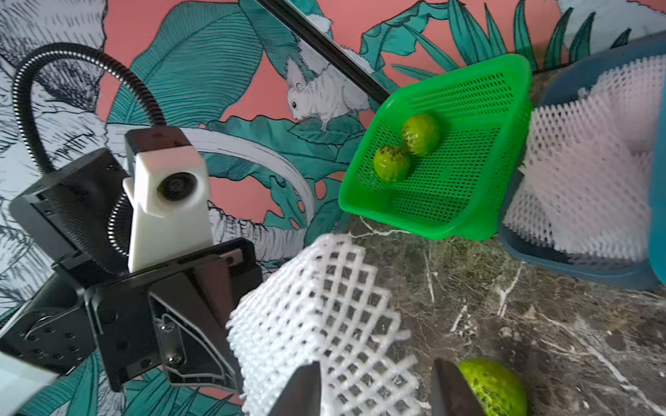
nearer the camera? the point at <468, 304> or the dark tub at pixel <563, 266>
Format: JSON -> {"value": "dark tub at pixel <563, 266>"}
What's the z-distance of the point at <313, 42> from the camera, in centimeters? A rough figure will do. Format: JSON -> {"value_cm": 79}
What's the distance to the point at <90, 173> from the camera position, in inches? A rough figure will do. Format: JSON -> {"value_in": 10}
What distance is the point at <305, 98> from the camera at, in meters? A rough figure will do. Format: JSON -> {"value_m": 0.82}
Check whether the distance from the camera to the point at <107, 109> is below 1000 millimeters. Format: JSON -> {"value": true}
